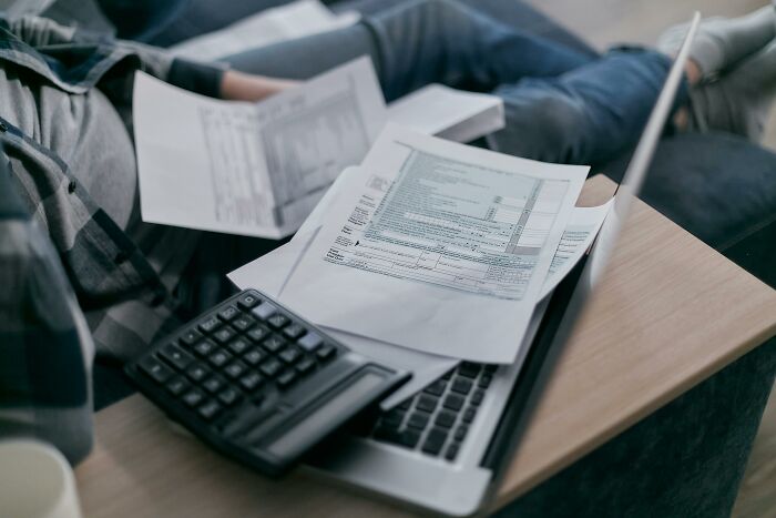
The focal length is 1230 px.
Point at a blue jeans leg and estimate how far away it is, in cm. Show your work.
Location: (583, 110)
Endpoints: (490, 143), (685, 88)
Apparent size = √((685 − 490)² + (143 − 88)²) = 203 px
Actual size ≈ 25.6 cm
Distance from the camera = focal length × actual size ÷ apparent size = 1230 × 25.6 ÷ 203 = 155.1 cm
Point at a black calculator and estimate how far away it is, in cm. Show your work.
Location: (258, 381)
Endpoints: (128, 367), (402, 383)
Apparent size = √((402 − 128)² + (383 − 367)²) = 274 px
Actual size ≈ 21.5 cm
Distance from the camera = focal length × actual size ÷ apparent size = 1230 × 21.5 ÷ 274 = 96.5 cm
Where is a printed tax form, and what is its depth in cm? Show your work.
Location: (437, 247)
Endpoints: (284, 298), (574, 201)
Apparent size = √((574 − 284)² + (298 − 201)²) = 306 px
Actual size ≈ 27.2 cm
Distance from the camera = focal length × actual size ÷ apparent size = 1230 × 27.2 ÷ 306 = 109.3 cm
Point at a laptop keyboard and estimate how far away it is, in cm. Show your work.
Location: (437, 413)
Endpoints: (381, 442), (497, 367)
Apparent size = √((497 − 381)² + (442 − 367)²) = 138 px
Actual size ≈ 10.7 cm
Distance from the camera = focal length × actual size ÷ apparent size = 1230 × 10.7 ÷ 138 = 95.4 cm
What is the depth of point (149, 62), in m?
1.485
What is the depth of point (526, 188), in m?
1.140
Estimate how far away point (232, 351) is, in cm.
98.2
